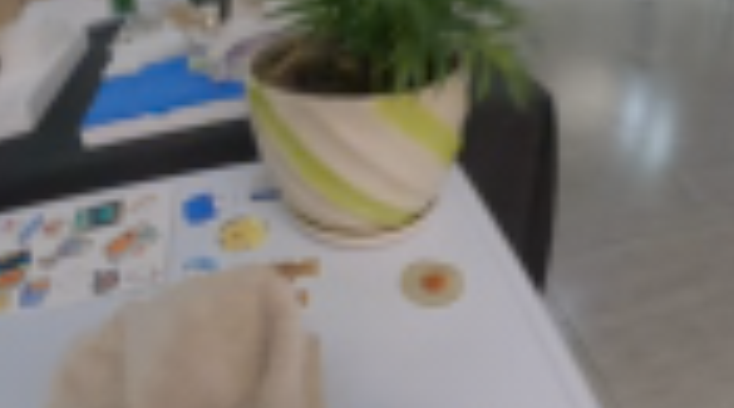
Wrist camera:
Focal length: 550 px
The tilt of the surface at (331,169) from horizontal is 86 deg.
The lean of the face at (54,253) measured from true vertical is 89 deg.
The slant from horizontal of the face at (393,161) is 86 deg.
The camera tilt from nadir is 53 deg.
